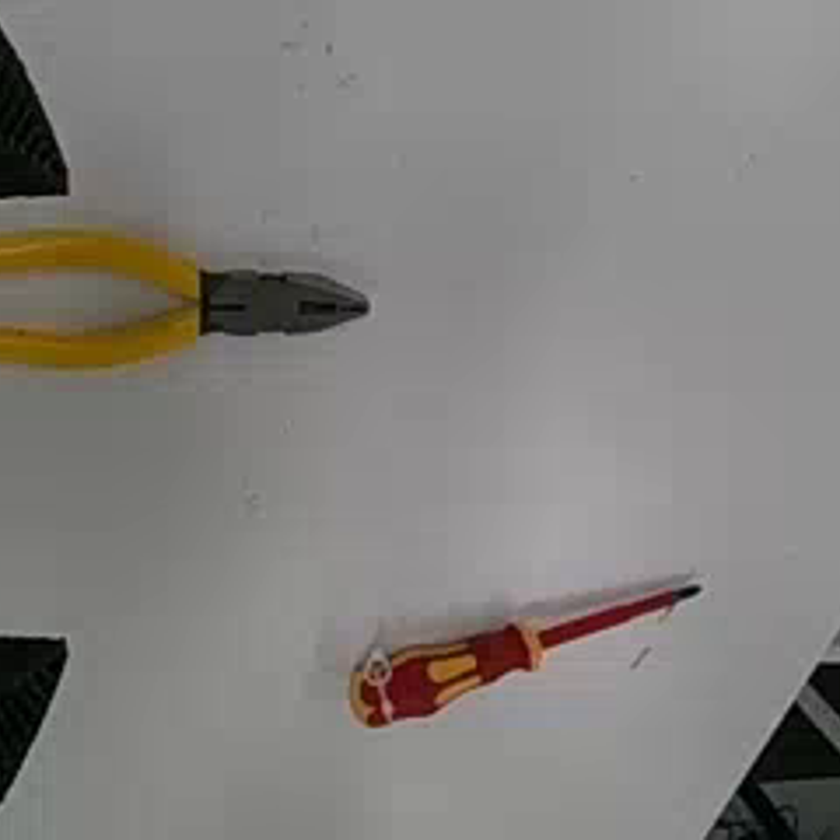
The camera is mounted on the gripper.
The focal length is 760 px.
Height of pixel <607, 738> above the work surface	0.0 centimetres
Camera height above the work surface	27.2 centimetres
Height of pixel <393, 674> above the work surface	2.0 centimetres
